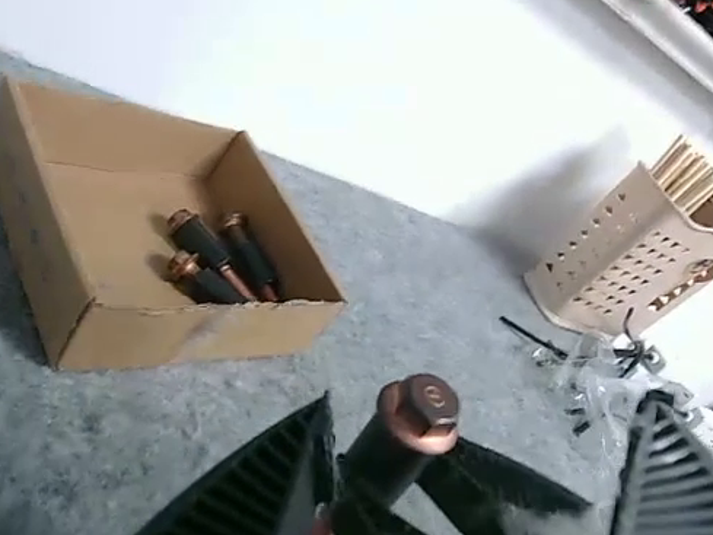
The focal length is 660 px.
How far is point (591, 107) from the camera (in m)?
0.609
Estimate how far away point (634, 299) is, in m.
0.665
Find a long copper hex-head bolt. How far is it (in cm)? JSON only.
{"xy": [190, 235], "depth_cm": 38.4}
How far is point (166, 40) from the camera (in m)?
0.454
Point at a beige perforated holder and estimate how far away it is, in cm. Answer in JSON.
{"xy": [643, 252], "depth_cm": 61.0}
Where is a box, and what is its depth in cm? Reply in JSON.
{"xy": [89, 174], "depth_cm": 39.0}
